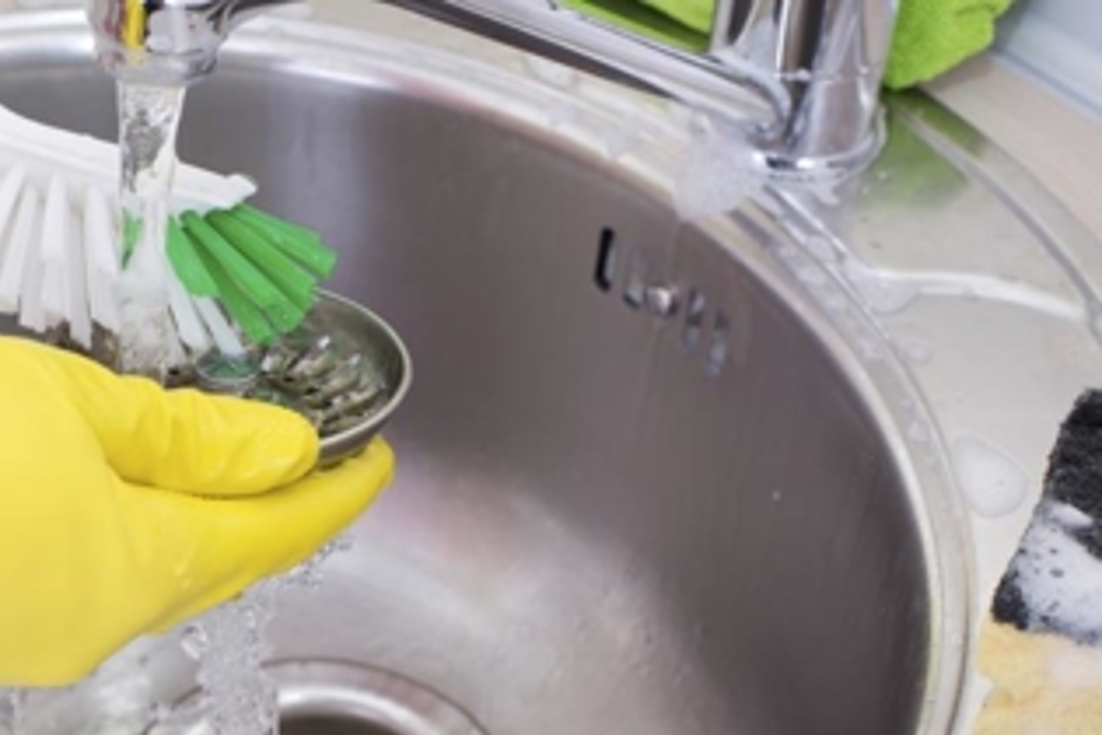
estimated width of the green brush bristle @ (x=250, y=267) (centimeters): 2.5
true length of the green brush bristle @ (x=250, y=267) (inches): 1.4
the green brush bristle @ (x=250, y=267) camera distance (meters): 0.629
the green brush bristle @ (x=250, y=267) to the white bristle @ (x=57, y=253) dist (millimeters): 44
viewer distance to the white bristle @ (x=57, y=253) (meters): 0.629
